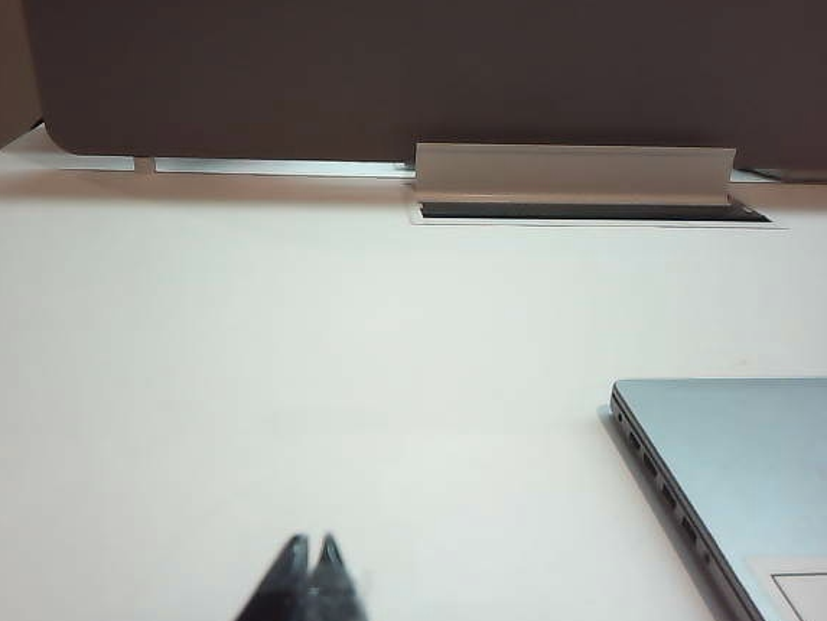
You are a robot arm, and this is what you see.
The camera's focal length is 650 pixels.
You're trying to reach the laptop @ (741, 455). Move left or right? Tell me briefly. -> Should be right.
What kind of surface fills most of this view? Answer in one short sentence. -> It is a smooth, plain white tabletop.
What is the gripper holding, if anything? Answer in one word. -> Nothing
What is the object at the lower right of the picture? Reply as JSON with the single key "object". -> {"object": "laptop"}
